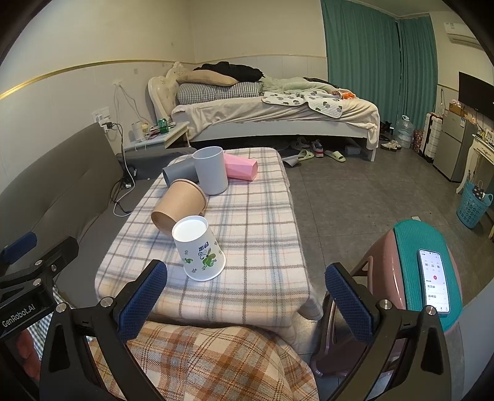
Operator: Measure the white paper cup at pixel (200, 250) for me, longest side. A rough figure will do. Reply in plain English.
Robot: Roughly 0.10 meters at its longest.
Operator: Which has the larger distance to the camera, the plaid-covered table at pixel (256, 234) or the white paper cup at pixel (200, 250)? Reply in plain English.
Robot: I think the plaid-covered table.
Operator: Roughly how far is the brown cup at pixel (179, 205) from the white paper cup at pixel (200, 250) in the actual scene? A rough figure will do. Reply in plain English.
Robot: Looks like 0.12 meters.
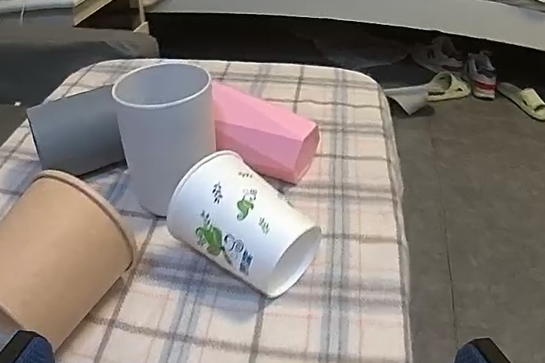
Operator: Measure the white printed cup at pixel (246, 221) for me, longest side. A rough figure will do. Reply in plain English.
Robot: Roughly 0.10 meters at its longest.
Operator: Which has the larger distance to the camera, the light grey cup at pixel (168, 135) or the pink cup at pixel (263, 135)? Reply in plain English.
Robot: I think the pink cup.
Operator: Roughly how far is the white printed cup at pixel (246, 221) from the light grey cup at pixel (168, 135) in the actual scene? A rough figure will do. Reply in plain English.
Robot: Looks like 0.08 meters.
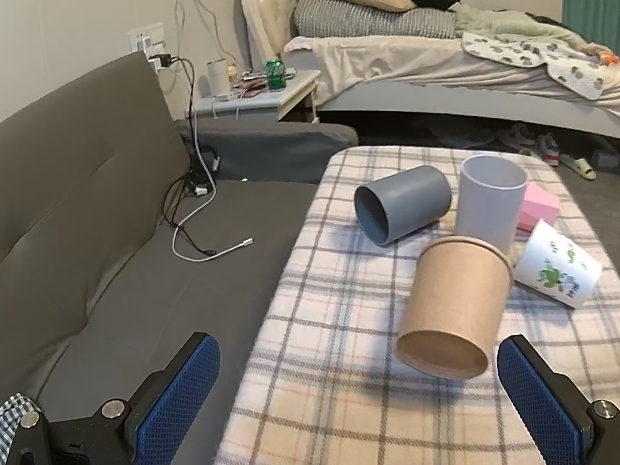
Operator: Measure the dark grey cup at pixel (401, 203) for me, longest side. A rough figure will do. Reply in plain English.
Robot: Roughly 0.12 meters at its longest.
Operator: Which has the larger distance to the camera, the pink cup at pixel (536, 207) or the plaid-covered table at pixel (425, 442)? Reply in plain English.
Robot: I think the pink cup.
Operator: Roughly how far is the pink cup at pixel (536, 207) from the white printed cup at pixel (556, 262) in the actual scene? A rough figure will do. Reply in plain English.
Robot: Looks like 0.11 meters.
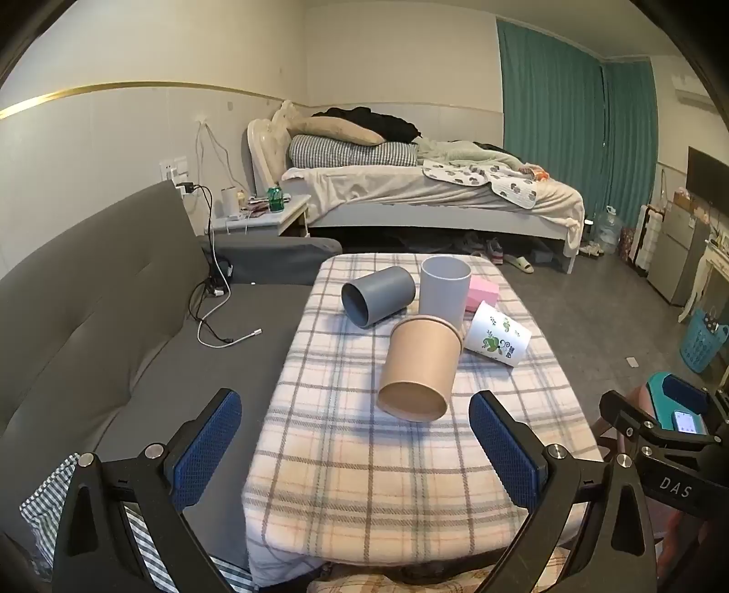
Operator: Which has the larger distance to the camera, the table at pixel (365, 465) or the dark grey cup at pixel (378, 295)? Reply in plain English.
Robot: I think the dark grey cup.
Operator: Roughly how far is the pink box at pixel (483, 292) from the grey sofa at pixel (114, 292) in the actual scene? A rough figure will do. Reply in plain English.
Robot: Looks like 0.84 meters.
